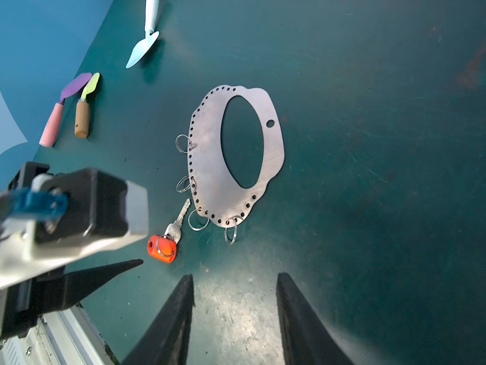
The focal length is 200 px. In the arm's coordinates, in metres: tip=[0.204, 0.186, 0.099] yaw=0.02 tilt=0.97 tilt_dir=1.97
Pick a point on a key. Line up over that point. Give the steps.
Key: at (173, 232)
Going straight down, the gripper lands at: (283, 273)
Gap right in the image ~ -0.124 m
Gap up in the image ~ 0.037 m
Image right, in the arm's axes = (cos(yaw), sin(yaw)) = (cos(0.02), sin(0.02)) = (1.000, 0.020)
Image up, in the arm's axes = (-sin(yaw), cos(yaw)) = (-0.020, 1.000)
Move = gap right * image right + gap up * image up = -0.124 * (1.000, 0.020) + 0.037 * (-0.020, 1.000) = (-0.125, 0.035) m
New position = tip + move = (0.204, 0.186) + (-0.125, 0.035) = (0.079, 0.221) m
Distance to move = sqrt((-0.125)**2 + 0.035**2) = 0.130 m
Lined up before moving (within 0.02 m)? 0.130 >= 0.02, so no
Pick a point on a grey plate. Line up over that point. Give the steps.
Grey plate: at (221, 200)
Going straight down, the gripper lands at: (283, 273)
Gap right in the image ~ -0.059 m
Gap up in the image ~ 0.064 m
Image right, in the arm's axes = (cos(yaw), sin(yaw)) = (cos(0.02), sin(0.02)) = (1.000, 0.020)
Image up, in the arm's axes = (-sin(yaw), cos(yaw)) = (-0.020, 1.000)
Move = gap right * image right + gap up * image up = -0.059 * (1.000, 0.020) + 0.064 * (-0.020, 1.000) = (-0.060, 0.063) m
New position = tip + move = (0.204, 0.186) + (-0.060, 0.063) = (0.144, 0.249) m
Distance to move = sqrt((-0.060)**2 + 0.063**2) = 0.087 m
Lined up before moving (within 0.02 m)? 0.087 >= 0.02, so no
